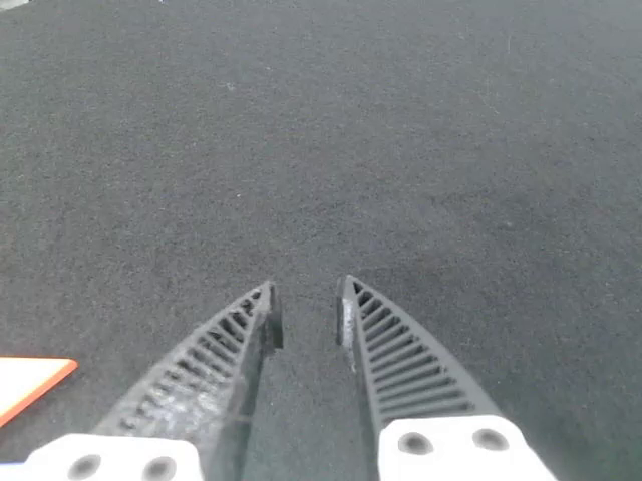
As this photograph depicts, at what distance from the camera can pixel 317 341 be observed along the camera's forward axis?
19.6 cm

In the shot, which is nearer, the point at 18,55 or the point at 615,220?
the point at 615,220

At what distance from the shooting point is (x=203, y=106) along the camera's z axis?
27.1cm

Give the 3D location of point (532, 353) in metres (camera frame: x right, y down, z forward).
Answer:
(0.089, 0.049, 0.188)

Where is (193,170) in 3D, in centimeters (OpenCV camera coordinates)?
(-6.6, -3.4, 24.7)

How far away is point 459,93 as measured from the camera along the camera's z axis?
264mm

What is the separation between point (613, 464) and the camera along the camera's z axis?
0.166 m

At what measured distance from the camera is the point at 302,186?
0.238m

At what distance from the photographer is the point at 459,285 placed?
205 millimetres

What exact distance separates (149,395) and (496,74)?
26.0cm

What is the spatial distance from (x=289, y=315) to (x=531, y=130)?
16.4 cm

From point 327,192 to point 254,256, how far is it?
0.051 metres

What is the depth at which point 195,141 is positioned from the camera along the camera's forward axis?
0.258m

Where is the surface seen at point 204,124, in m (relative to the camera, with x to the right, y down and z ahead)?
(-0.064, -0.063, 0.264)

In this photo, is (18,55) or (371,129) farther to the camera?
(18,55)

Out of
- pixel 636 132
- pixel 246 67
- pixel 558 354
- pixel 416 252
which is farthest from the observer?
pixel 246 67

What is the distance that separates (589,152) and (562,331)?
0.337 feet

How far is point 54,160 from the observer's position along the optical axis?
0.257 meters

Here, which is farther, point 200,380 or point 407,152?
point 407,152

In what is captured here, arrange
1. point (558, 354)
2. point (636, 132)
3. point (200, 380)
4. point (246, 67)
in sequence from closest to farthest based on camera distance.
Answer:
1. point (200, 380)
2. point (558, 354)
3. point (636, 132)
4. point (246, 67)

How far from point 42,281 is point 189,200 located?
0.078 m

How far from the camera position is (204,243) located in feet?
0.734

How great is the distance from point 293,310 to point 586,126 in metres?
0.186
